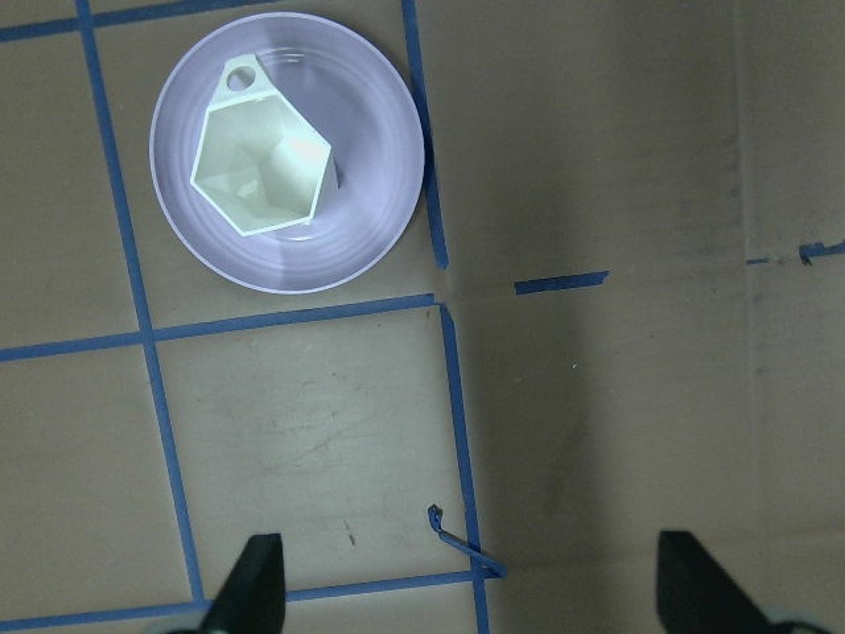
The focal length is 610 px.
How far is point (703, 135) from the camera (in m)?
0.464
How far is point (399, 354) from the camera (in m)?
0.492
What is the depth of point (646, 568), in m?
0.521
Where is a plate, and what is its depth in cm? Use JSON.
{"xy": [336, 78], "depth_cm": 45.3}
